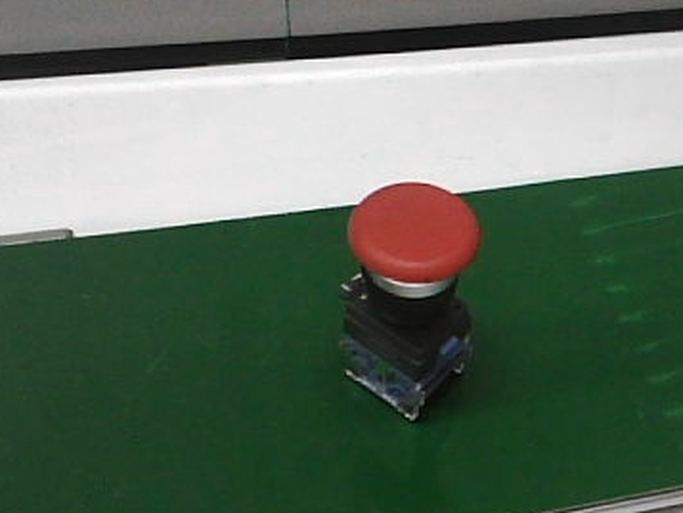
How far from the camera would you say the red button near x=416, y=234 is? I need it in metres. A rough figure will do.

0.27 m.

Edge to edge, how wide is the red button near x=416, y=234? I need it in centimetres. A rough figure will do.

4 cm.

